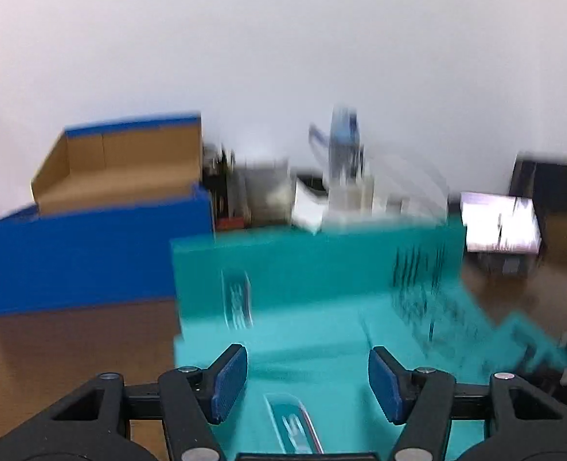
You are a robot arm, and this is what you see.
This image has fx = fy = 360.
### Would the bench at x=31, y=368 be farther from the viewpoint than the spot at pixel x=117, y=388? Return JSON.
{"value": true}

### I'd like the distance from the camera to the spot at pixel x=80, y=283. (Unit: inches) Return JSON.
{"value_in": 13.7}

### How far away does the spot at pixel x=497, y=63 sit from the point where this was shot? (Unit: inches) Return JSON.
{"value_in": 36.4}

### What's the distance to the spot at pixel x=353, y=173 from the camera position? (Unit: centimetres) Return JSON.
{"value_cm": 85.2}

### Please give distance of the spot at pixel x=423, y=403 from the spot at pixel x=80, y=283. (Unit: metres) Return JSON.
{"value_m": 0.375}

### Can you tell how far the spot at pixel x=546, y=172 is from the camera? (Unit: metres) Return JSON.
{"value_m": 0.909}

